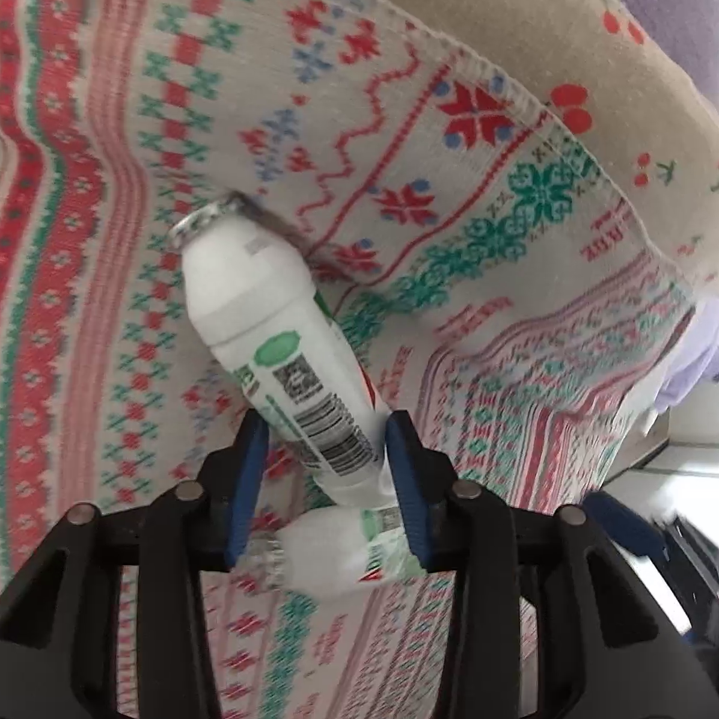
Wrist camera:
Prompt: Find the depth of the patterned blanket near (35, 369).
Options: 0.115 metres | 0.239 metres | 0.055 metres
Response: 0.115 metres

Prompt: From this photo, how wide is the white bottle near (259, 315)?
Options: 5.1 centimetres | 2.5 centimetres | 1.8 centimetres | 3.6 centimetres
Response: 3.6 centimetres

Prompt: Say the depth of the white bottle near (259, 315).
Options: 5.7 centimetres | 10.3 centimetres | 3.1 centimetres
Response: 10.3 centimetres

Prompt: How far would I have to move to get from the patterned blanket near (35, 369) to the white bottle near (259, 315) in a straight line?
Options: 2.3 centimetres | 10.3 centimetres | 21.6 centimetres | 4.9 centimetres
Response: 10.3 centimetres

